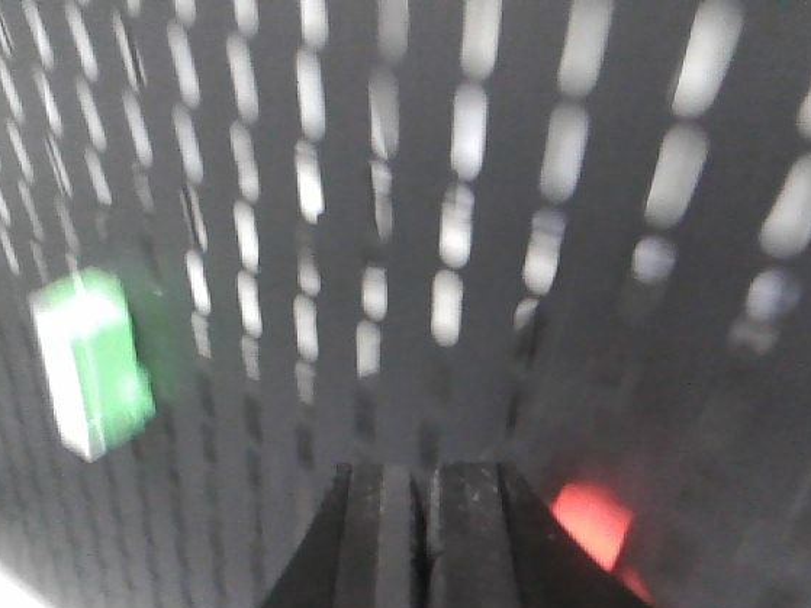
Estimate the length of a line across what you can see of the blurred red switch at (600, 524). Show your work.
Real size ≈ 1.7 cm
Edge pixels: (563, 487), (623, 547)
Size in pixels = √((623 − 563)² + (547 − 487)²) = 85 px
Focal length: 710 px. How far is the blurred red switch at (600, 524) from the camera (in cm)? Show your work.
Distance from the camera = focal length × real size ÷ size in pixels = 710 × 1.7 ÷ 85 = 14.2 cm
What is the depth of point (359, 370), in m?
0.159
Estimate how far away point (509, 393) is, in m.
0.140
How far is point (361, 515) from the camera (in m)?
0.091
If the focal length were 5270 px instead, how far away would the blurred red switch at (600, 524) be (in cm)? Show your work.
Distance from the camera = focal length × real size ÷ size in pixels = 5270 × 1.7 ÷ 85 = 105.4 cm
